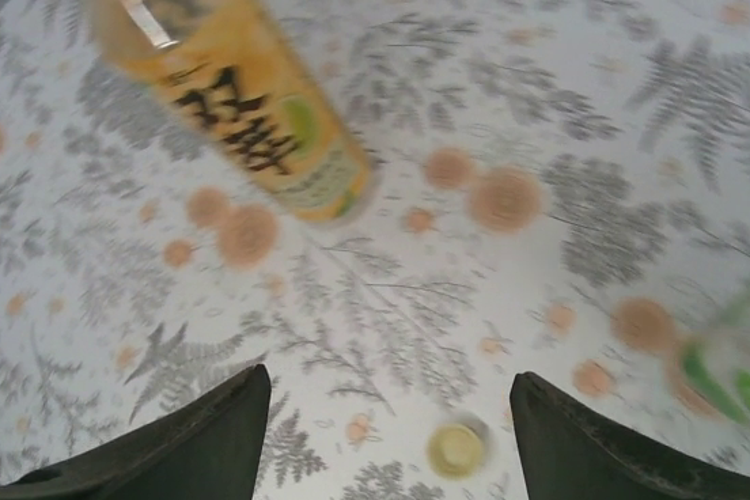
With respect to the bottle near 230,98, what is the relative position of the small yellow cap near 457,447 along the camera's left/right, up/down and forward/back axes? In centimeters, please.
Answer: right 10.1 cm / down 16.2 cm / forward 8.5 cm
Is the measured width of the small yellow cap near 457,447 below 8 cm?
Answer: yes
